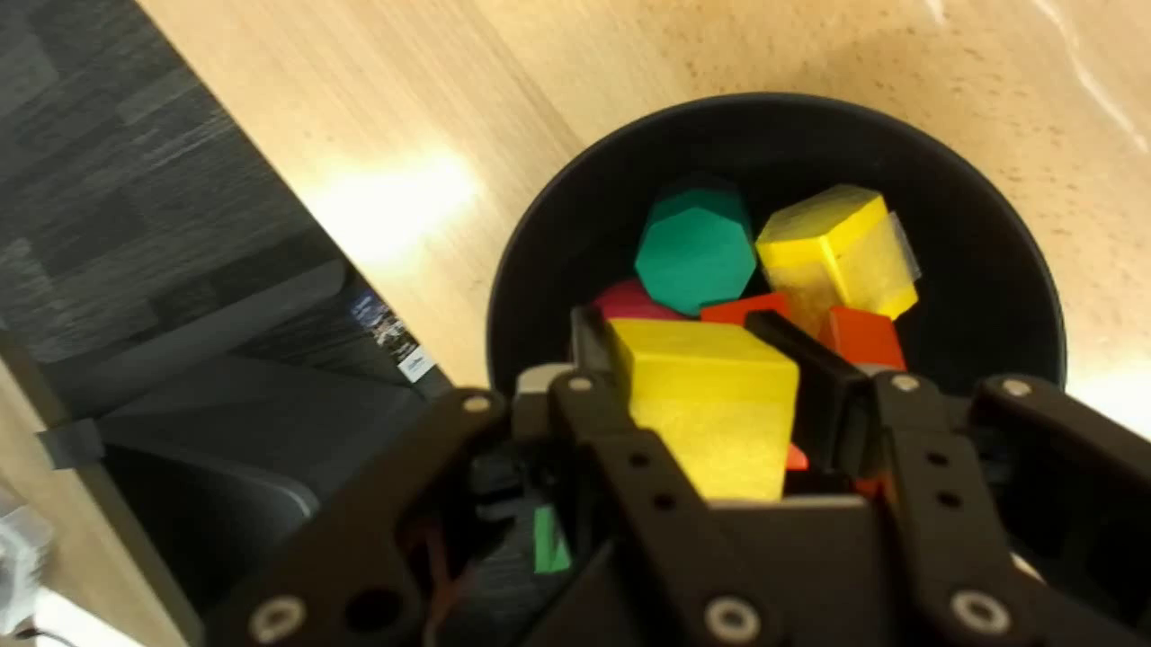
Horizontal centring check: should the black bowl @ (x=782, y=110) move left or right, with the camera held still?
left

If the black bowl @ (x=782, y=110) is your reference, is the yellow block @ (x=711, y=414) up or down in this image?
down

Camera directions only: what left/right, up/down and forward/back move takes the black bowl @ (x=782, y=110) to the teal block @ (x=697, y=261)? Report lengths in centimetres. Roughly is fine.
left by 2 / down by 4 / forward by 4

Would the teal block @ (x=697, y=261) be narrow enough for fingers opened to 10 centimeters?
Yes

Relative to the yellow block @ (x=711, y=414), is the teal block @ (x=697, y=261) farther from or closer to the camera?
farther

